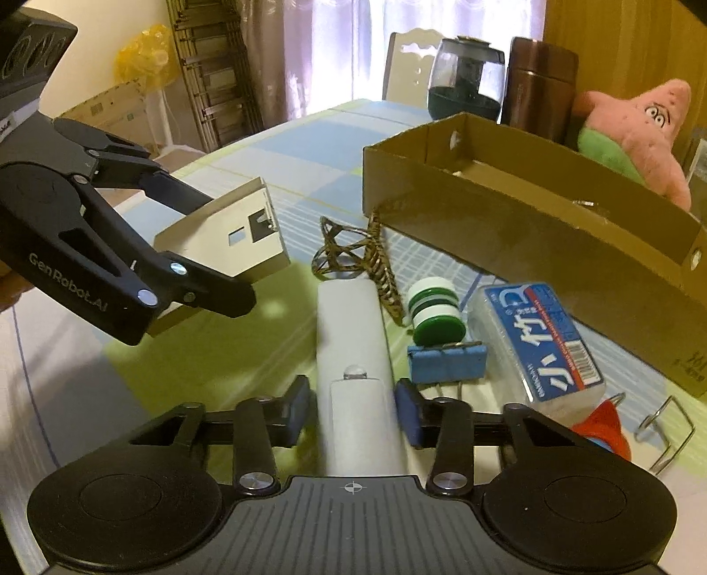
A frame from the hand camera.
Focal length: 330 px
The image puts point (144, 201) at a depth of 312 mm.
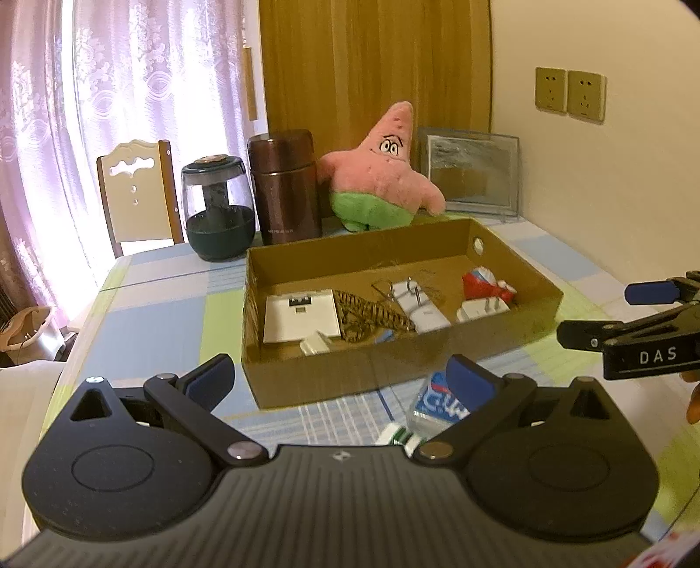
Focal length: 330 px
The image puts point (175, 220) at a depth of 1071 mm.
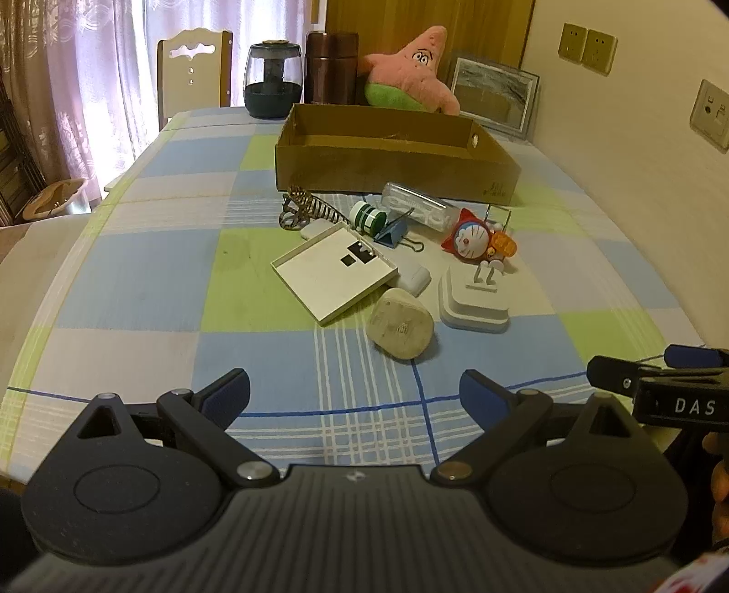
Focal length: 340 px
The image puts point (254, 407) at a depth of 229 mm.
